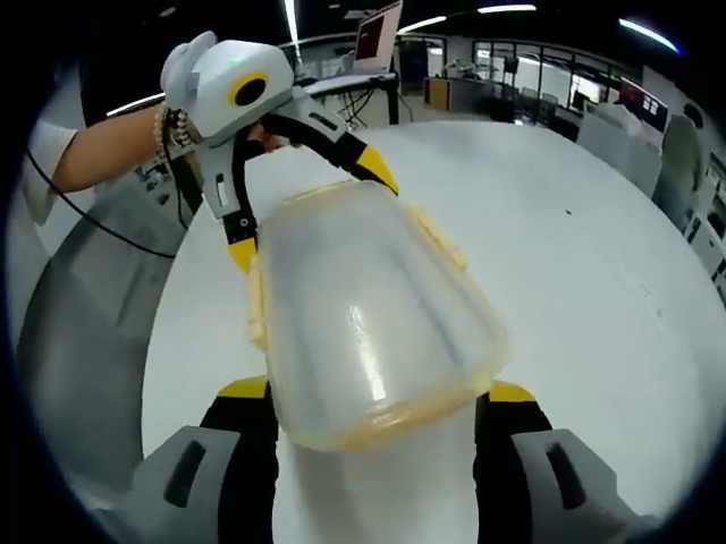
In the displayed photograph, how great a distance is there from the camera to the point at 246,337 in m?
0.185

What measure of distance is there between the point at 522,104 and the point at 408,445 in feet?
17.237

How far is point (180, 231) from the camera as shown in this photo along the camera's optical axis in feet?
1.068

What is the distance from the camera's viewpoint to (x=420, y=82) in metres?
4.113

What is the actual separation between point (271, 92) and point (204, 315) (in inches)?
8.44

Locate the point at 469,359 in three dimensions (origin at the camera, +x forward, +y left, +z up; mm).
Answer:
(78, -35, -30)

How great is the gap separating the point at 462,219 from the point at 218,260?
0.303 metres

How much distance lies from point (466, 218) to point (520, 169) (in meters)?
0.233

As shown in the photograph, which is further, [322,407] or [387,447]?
[387,447]

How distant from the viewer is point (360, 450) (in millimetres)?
125

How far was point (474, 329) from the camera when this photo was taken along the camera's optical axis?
85mm

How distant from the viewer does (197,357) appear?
17.2 centimetres

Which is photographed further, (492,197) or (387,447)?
(492,197)

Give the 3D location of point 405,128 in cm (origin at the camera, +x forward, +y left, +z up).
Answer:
(53.9, -8.6, 38.6)

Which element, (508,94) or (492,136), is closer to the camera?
(492,136)

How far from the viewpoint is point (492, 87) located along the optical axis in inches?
127.53

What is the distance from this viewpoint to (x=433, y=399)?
0.072m
